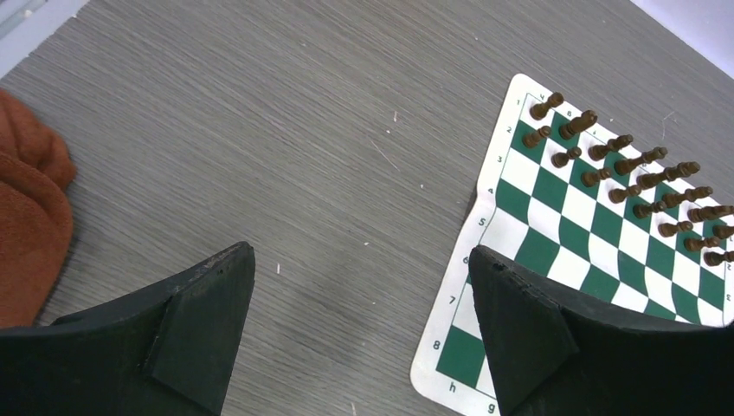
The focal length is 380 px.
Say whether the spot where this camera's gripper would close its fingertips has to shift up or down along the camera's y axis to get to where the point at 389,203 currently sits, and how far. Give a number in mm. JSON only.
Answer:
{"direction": "up", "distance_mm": 23}

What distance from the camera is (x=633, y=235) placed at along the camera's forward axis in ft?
1.26

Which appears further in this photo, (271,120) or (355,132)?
(355,132)

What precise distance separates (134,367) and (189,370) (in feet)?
0.08

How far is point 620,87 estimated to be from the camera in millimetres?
443

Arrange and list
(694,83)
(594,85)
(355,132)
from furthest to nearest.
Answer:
(694,83) > (594,85) > (355,132)

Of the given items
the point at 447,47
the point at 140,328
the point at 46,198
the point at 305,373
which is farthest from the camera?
the point at 447,47

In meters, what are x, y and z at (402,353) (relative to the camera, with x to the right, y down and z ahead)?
(0.026, 0.106, 0.278)

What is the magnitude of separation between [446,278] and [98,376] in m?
0.27

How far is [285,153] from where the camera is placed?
0.29 metres

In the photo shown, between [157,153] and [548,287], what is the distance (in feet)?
0.85

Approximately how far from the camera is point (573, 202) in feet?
1.21

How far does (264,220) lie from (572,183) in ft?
1.00

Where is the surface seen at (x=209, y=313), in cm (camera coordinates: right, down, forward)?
(-4.6, 3.0, 10.7)

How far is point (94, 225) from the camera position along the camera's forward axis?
237mm

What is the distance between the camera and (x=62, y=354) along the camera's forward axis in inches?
2.22

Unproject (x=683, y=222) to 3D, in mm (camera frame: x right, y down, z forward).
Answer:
(324, 12, 378)

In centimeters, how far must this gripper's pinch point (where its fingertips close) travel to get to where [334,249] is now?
13.5

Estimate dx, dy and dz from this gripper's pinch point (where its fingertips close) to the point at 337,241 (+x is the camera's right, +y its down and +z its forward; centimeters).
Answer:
(-2.0, 0.6, 13.5)

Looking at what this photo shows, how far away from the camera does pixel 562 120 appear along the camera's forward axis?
0.40 m

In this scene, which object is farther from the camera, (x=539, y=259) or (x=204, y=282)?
(x=539, y=259)

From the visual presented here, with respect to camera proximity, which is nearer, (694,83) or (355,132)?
(355,132)

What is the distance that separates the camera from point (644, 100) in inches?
17.79

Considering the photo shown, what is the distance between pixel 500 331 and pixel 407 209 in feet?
0.66

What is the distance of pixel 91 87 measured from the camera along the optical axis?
0.26 m

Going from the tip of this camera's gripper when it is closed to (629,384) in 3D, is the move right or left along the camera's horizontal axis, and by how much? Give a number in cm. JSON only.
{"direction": "right", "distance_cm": 4.4}

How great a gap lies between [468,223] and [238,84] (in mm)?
220
